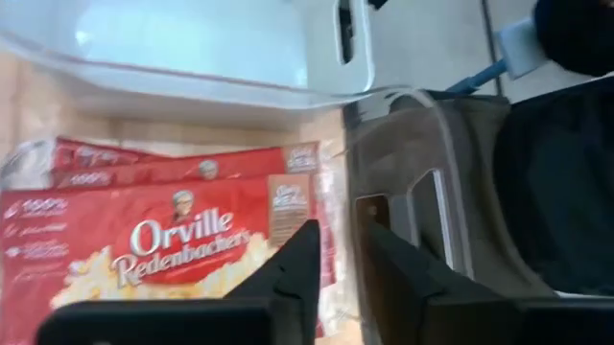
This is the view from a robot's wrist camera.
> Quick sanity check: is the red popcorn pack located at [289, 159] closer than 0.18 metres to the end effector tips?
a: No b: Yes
b: Yes
